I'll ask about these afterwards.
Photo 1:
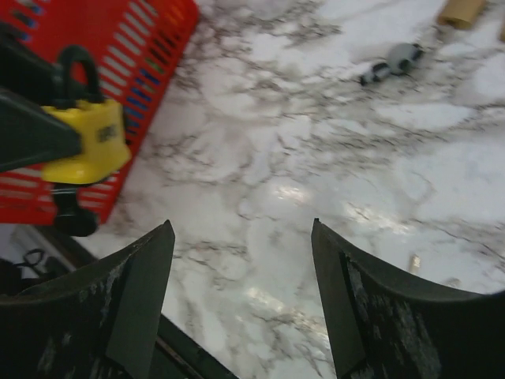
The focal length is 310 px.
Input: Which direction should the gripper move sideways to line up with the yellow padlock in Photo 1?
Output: left
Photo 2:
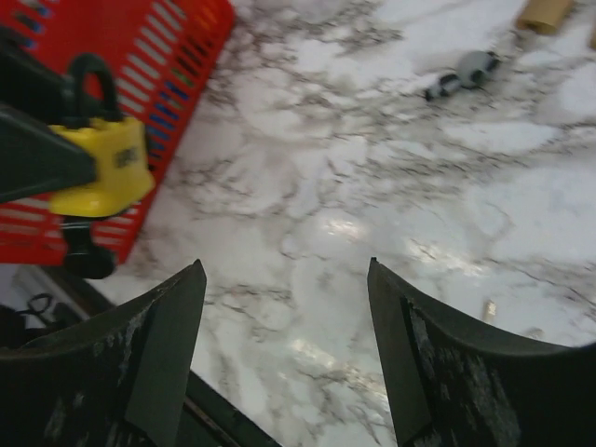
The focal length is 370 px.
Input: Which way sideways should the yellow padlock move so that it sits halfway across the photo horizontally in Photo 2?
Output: right
